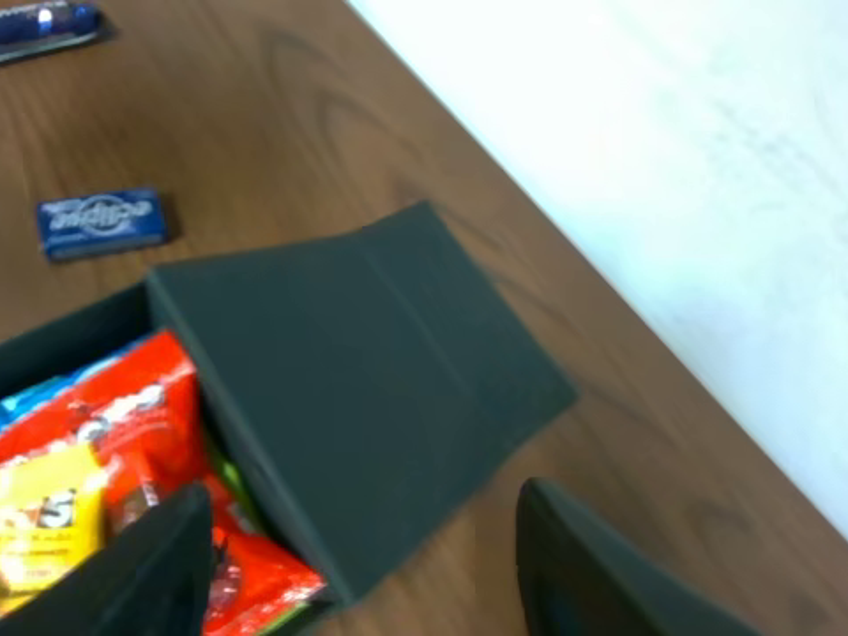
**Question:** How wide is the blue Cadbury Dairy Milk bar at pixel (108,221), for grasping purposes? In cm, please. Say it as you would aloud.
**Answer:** Four centimetres

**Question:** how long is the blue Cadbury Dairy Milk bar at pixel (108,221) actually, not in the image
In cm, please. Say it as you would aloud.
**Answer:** Eight centimetres

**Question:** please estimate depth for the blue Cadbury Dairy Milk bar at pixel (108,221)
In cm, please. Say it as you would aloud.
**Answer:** Thirty-eight centimetres

